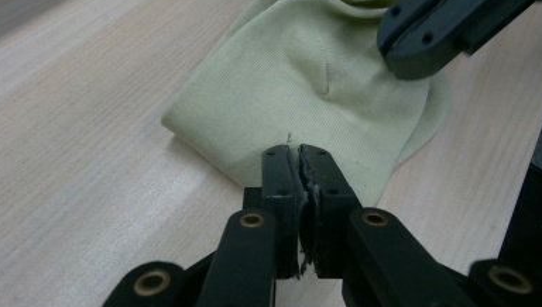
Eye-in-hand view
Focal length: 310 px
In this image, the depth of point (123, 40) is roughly 13.4 cm.
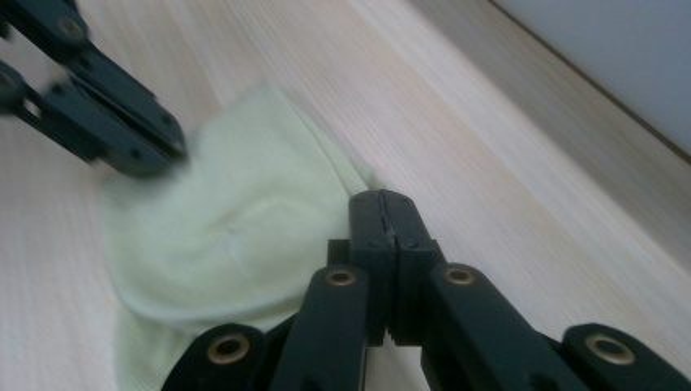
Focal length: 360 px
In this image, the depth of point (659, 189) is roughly 12.3 cm.
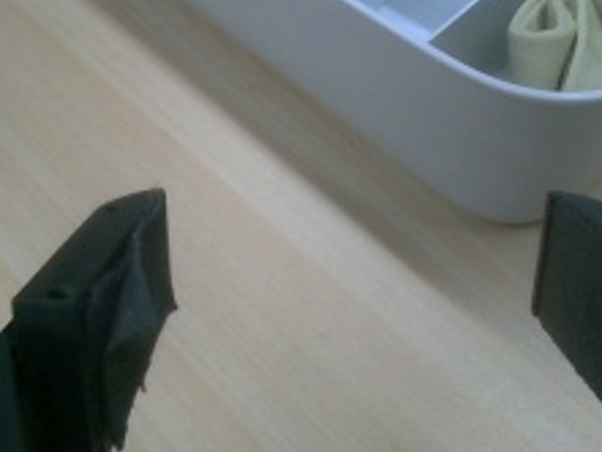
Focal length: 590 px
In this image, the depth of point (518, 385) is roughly 18.4 cm.
